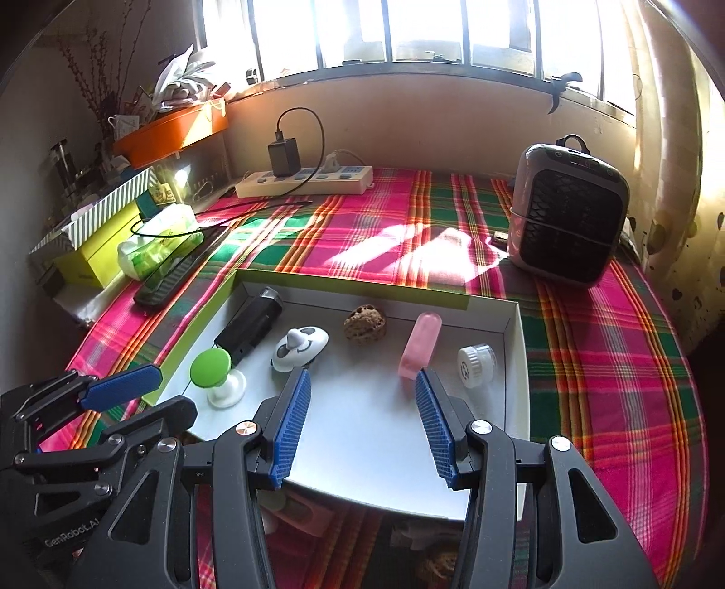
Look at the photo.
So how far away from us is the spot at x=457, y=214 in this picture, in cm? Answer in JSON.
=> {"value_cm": 34.7}
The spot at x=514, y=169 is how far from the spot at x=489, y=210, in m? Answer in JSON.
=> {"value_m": 0.169}
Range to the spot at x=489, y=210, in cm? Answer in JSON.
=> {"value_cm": 35.6}
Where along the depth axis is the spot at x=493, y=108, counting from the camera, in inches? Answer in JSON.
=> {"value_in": 14.2}
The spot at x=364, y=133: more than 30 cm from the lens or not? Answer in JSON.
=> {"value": true}
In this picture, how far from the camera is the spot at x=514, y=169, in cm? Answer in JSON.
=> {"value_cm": 42.1}
